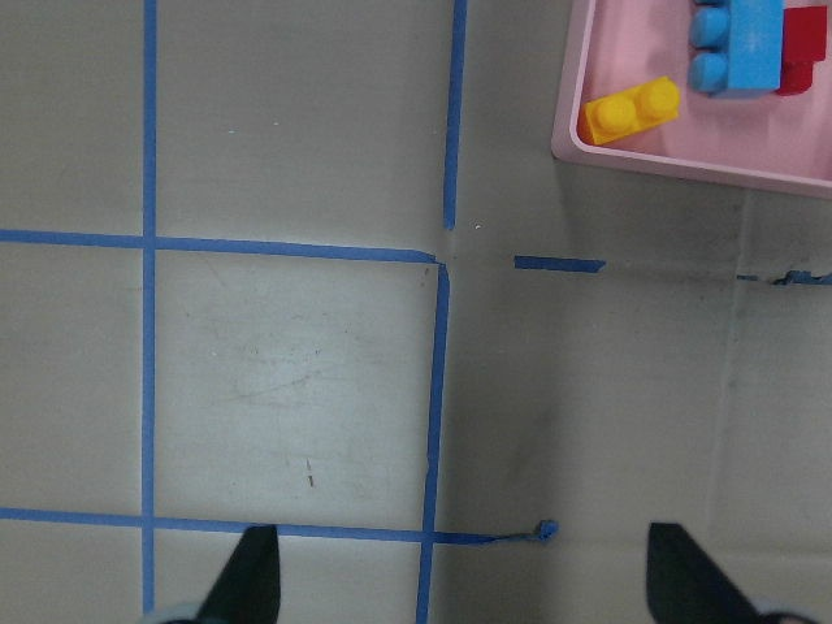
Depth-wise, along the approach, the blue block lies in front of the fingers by 30.3 cm.
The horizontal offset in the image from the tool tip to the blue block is 21.5 cm right.
